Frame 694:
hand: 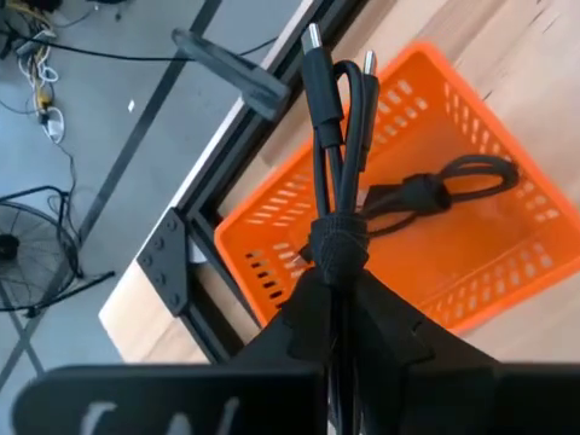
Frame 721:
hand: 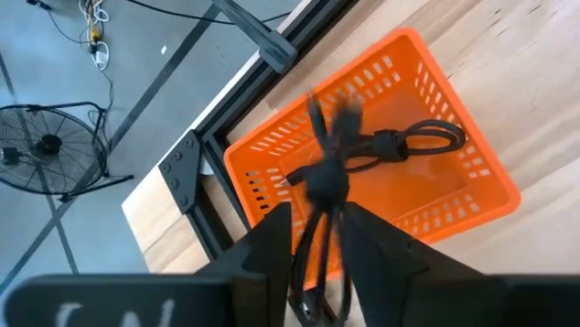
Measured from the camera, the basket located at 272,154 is 25.3 cm away.
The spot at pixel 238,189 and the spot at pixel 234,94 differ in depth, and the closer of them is the spot at pixel 238,189.
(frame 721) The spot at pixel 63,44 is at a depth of 204.0 cm.
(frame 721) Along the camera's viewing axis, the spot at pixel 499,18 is 19.3 cm out.
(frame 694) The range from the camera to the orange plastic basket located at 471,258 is 20.9 cm.
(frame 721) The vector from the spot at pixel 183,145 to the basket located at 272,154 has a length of 10.0 cm.
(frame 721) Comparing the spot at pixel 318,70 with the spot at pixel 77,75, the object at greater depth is the spot at pixel 77,75.
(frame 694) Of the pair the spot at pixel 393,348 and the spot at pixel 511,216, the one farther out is the spot at pixel 511,216.
